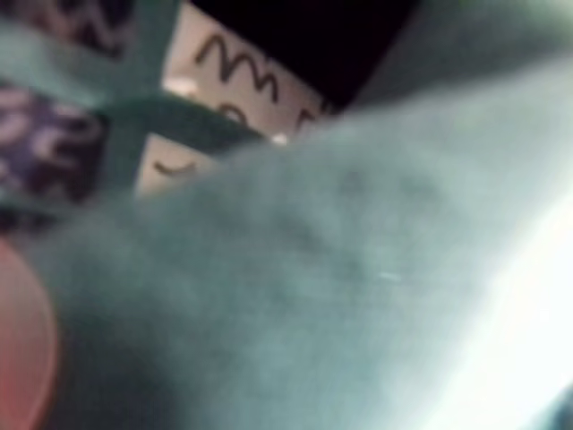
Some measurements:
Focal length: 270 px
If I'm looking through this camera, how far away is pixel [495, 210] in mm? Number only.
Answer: 62
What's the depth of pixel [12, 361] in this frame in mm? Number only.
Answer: 45
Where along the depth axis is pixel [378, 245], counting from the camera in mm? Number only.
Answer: 56
